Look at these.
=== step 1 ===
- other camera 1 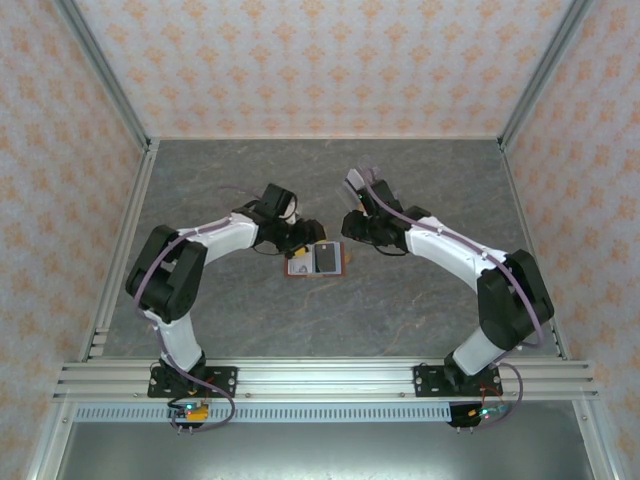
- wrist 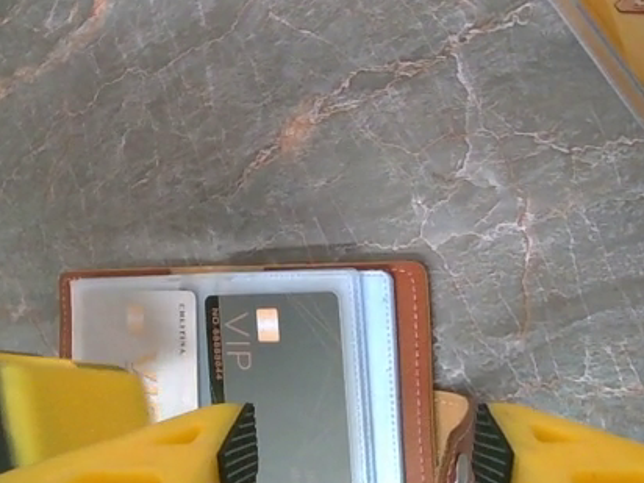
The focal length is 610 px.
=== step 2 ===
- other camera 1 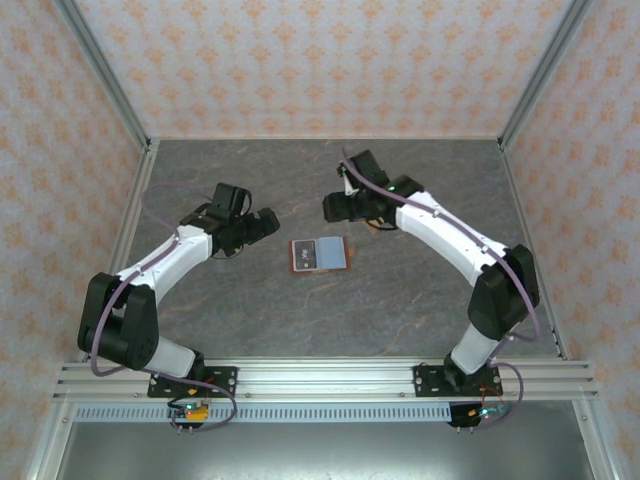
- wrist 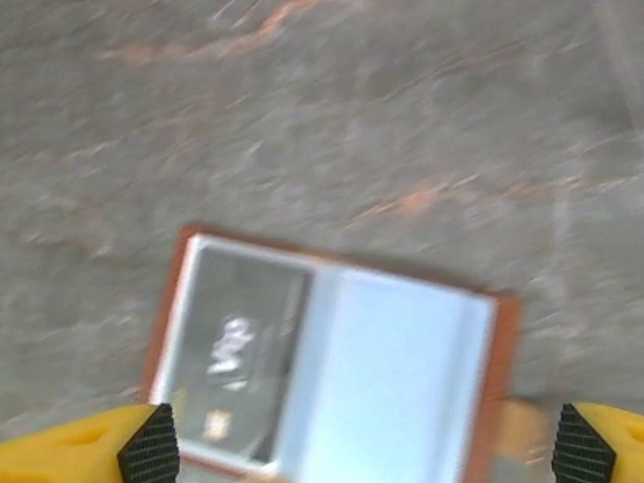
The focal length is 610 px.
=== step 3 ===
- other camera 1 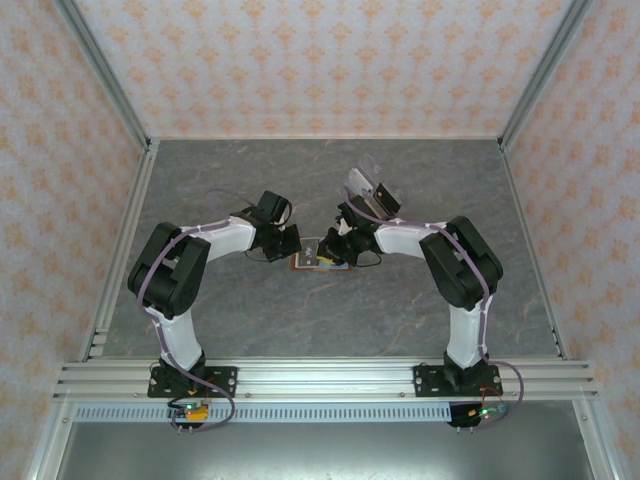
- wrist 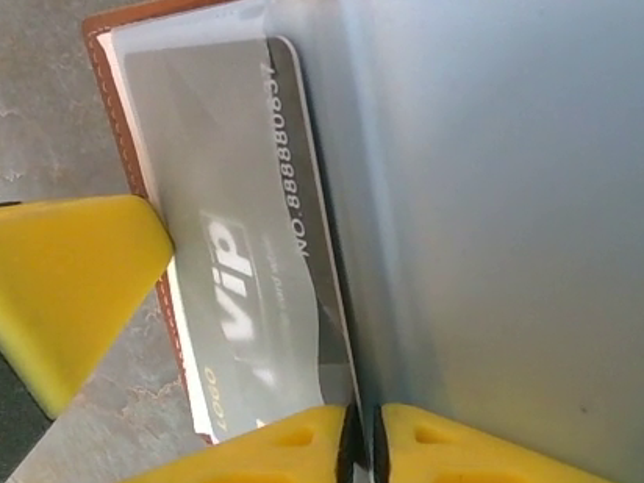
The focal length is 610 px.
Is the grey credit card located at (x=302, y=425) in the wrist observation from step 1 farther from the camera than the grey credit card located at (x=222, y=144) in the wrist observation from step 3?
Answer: yes
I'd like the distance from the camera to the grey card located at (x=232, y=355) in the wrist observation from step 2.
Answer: 27.7cm
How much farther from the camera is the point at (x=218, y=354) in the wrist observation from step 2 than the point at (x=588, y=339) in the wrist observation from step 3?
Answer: 21.2cm
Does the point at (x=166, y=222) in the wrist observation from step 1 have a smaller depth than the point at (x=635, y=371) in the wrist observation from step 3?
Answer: no
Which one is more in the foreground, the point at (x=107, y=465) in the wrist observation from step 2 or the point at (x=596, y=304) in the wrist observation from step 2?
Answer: the point at (x=107, y=465) in the wrist observation from step 2
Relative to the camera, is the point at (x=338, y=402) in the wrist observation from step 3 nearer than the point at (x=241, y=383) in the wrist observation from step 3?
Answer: yes
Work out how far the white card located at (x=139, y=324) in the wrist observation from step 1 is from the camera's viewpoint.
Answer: 23.8cm
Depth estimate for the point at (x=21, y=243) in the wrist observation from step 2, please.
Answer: 32.6cm
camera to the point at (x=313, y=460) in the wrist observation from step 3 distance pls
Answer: 7.4cm
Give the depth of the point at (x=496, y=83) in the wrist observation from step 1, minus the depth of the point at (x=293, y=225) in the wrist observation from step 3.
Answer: 8.6cm
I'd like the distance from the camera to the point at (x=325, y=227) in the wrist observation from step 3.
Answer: 9.1cm
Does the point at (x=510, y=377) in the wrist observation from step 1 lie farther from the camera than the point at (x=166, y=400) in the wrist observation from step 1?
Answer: no
